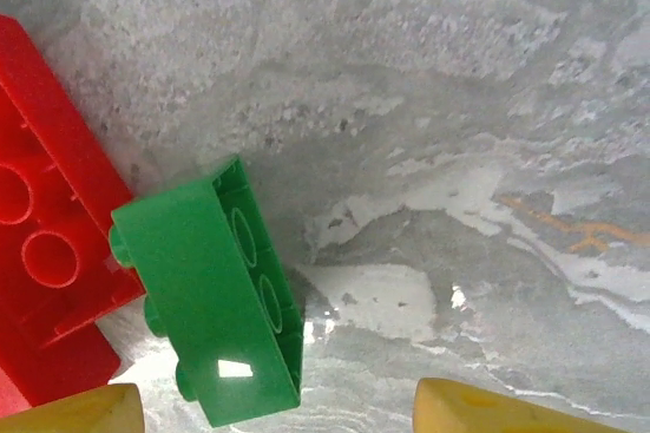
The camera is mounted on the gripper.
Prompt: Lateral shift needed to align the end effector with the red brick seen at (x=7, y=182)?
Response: Left by 2.2 in.

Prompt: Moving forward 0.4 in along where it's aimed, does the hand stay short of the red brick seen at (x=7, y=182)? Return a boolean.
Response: True

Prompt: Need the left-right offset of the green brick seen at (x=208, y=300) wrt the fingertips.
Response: Left by 0.5 in.

